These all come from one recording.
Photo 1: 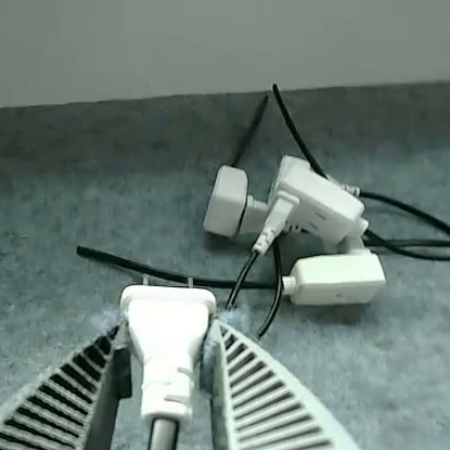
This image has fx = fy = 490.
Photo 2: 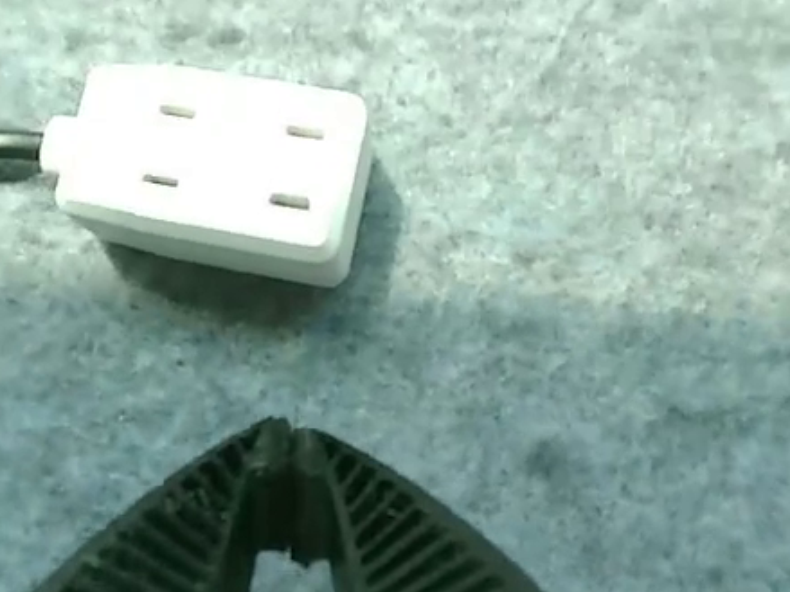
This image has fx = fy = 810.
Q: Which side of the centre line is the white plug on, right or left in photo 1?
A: right
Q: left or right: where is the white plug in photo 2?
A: left
